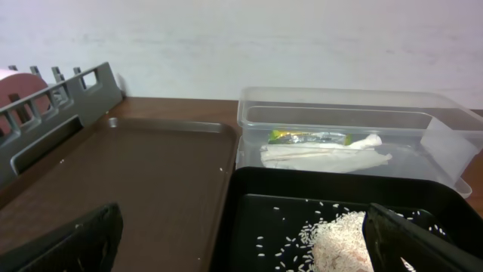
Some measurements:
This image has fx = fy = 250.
<question>Determine the left-right offset of the black tray near <264, 189> from the fingertips. I need it in mm.</question>
<answer>right 32 mm</answer>
<question>Ignoring left-right and up-down, how far ahead of the fingers along the gripper's axis is the black tray near <264, 189> in mm?</question>
<answer>~200 mm</answer>
